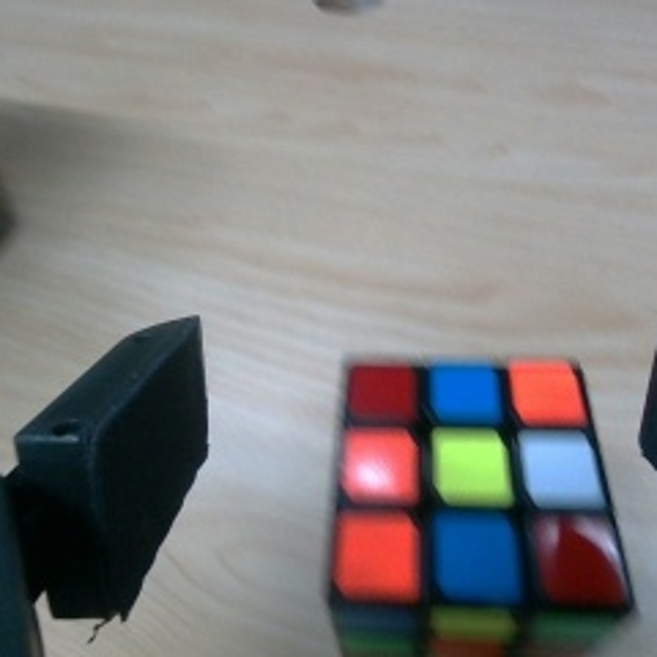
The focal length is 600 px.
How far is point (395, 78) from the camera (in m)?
0.350
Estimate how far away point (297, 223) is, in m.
0.265
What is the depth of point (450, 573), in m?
0.107
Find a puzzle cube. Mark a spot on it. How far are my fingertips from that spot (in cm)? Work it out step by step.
Where the fingertips would meet: at (412, 362), depth: about 11.2 cm
Puzzle cube: at (466, 494), depth: about 11.7 cm
Ahead = object depth - fingertip depth = 11.7 - 11.2 = 0.5 cm
Right of the fingertips: about 1.1 cm
Down from the fingertips: about 2.6 cm
Distance = sqrt(ahead^2 + right^2 + down^2) = sqrt(0.5^2 + 1.1^2 + 2.6^2) = 2.9 cm
